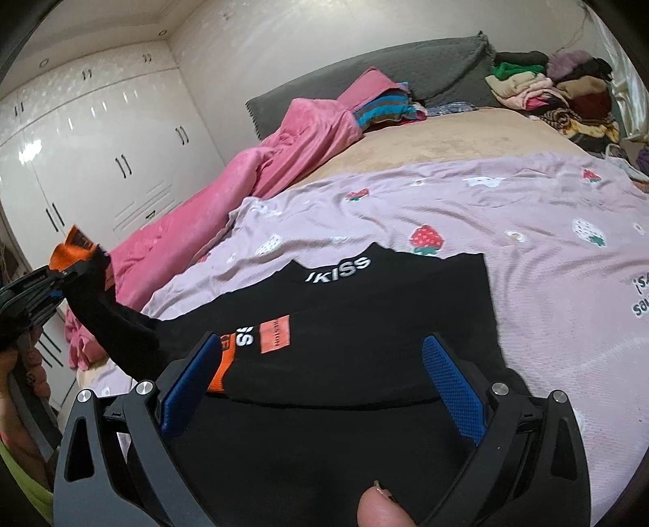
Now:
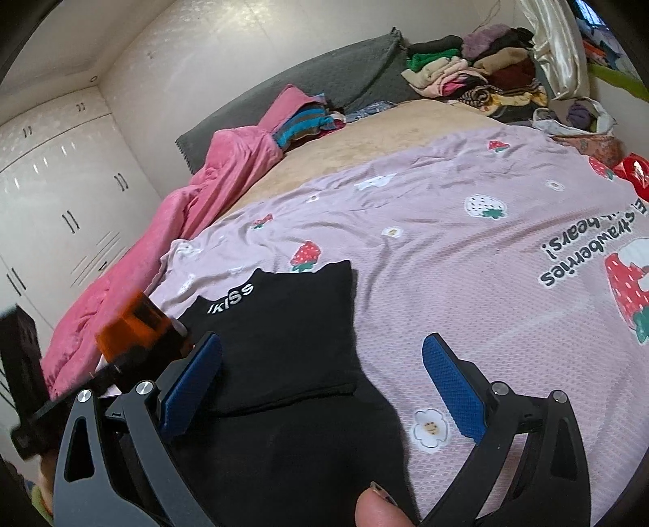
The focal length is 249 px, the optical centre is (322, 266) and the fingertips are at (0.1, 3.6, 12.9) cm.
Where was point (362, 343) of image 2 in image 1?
[505, 340]
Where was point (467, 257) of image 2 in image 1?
[583, 275]
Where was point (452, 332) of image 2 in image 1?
[577, 341]
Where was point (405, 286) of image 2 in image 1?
[536, 291]
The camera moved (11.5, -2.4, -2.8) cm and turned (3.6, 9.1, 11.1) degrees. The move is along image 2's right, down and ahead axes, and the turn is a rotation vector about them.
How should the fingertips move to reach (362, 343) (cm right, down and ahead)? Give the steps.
Match in image 1: (505, 340)
Lens distortion: too large to triangulate
Depth ≈ 23.0 cm
Right of the camera ≈ 3.8 cm
Down from the camera ≈ 7.5 cm
Offset = (right, down, depth) - fingertips = (3.8, 7.5, 23.0) - (0.1, 3.6, 12.9) = (3.7, 3.9, 10.1) cm
Would closing now pinch that exact spot? no
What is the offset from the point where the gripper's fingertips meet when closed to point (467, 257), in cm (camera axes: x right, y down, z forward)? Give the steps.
Match in image 1: (583, 275)
Lens distortion: too large to triangulate
Depth ≈ 24.6 cm
Right of the camera ≈ 16.3 cm
Down from the camera ≈ -1.1 cm
Offset = (right, down, depth) - fingertips = (16.3, -1.1, 24.6) - (0.1, 3.6, 12.9) = (16.2, -4.7, 11.7) cm
Would closing now pinch that exact spot? no
